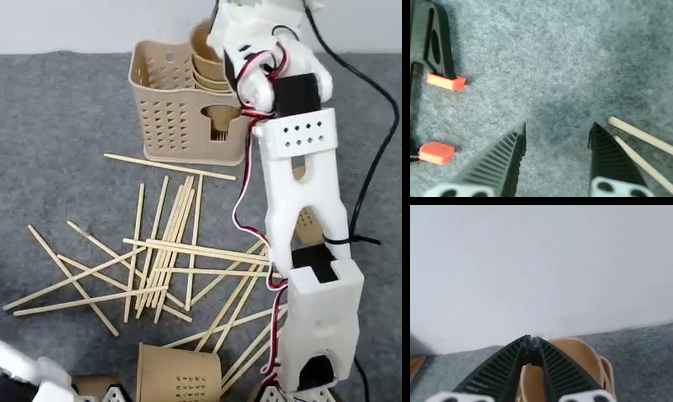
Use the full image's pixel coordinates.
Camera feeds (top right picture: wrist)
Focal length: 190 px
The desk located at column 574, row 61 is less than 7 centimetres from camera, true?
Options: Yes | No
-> No
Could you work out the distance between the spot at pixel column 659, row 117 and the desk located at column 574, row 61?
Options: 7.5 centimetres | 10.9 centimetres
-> 7.5 centimetres
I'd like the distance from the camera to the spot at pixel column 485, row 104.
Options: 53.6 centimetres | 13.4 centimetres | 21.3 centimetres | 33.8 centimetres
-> 13.4 centimetres
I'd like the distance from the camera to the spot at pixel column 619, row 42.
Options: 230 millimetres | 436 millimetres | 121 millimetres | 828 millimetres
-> 121 millimetres
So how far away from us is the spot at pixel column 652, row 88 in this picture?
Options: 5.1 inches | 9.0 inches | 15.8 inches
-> 5.1 inches
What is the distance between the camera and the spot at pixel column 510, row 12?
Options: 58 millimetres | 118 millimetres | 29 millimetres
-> 118 millimetres
